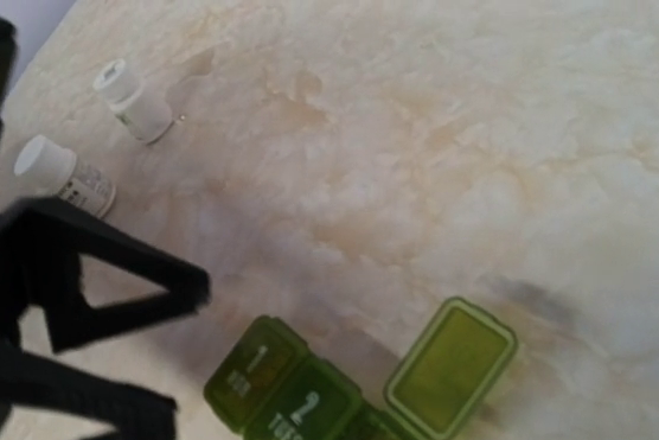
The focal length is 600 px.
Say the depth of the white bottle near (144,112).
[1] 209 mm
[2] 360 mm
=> [2]
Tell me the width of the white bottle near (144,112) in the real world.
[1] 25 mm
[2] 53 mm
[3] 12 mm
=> [1]
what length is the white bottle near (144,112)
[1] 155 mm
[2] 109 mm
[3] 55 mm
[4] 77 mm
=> [3]
